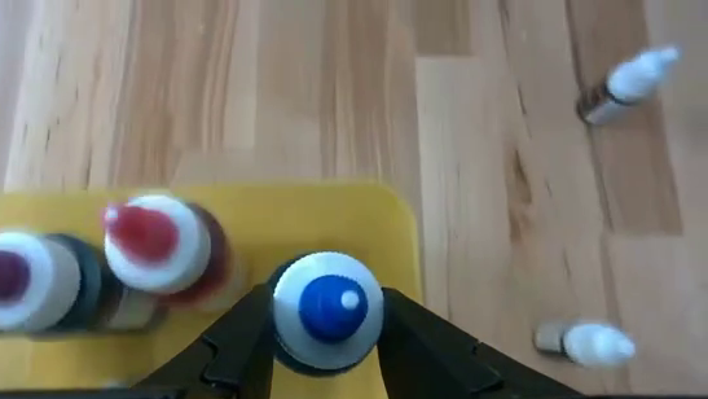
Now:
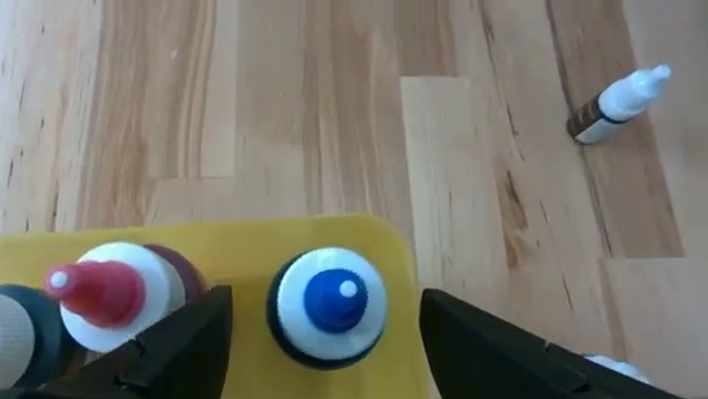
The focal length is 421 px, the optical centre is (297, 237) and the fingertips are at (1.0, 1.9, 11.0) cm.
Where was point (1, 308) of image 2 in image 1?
[55, 251]
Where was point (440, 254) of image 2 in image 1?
[446, 226]
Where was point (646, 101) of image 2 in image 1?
[654, 84]
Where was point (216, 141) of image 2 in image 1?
[238, 114]
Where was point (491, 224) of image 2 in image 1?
[496, 200]
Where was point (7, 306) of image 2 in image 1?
[59, 249]
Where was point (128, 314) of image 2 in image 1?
[165, 256]
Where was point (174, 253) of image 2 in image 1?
[202, 210]
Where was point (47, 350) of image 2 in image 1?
[90, 289]
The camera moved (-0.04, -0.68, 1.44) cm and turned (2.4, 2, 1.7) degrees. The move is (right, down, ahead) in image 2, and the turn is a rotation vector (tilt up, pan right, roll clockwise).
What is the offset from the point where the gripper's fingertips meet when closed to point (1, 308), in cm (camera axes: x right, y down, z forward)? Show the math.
Same point in image 1: (55, 251)
Lens distortion: small
Without the rotation = (55, 251) rotated by (-2.4, -2, -1.7) degrees = (35, 277)
Parallax in x = 35 − 1 = 34 px
Pixels from centre = 35 − 297 = -262 px
Depth = (focal length × move right − pixels from centre × move ahead) ÷ parallax = (421 × (-0.04) − (-262) × 1.44) ÷ 34 = (-16.84 − (-377.28)) ÷ 34 = 360.44 ÷ 34 = 10.6 cm
Right of the camera = (x − centre x) × depth ÷ focal length = (1 − 297) × 10.6 ÷ 421 = -7.5 cm
Down from the camera = (y − centre y) × depth ÷ focal length = (308 − 237) × 10.6 ÷ 421 = 1.8 cm
Offset = (right, down, depth) − fingertips = (-7.5, 1.8, 10.6) − (1.0, 1.9, 11.0) = (-8.5, -0.1, -0.4) cm
Between the fingers? no
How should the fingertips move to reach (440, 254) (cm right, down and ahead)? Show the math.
Same point in image 1: (446, 226)
Lens distortion: small
Without the rotation = (446, 226) rotated by (-2.4, -2, -1.7) degrees = (429, 240)
Parallax in y = 240 − 254 = -14 px
Pixels from centre = 240 − 237 = 3 px
Depth = (focal length × move down − pixels from centre × move ahead) ÷ parallax = (421 × (-0.68) − 3 × 1.44) ÷ (-14) = (-286.28 − 4.32) ÷ (-14) = -290.6 ÷ (-14) = 20.8 cm
Right of the camera = (x − centre x) × depth ÷ focal length = (440 − 297) × 20.8 ÷ 421 = 7.1 cm
Down from the camera = (y − centre y) × depth ÷ focal length = (254 − 237) × 20.8 ÷ 421 = 0.8 cm
Offset = (right, down, depth) − fingertips = (7.1, 0.8, 20.8) − (1.0, 1.9, 11.0) = (6.1, -1.1, 9.8) cm
Between the fingers? no
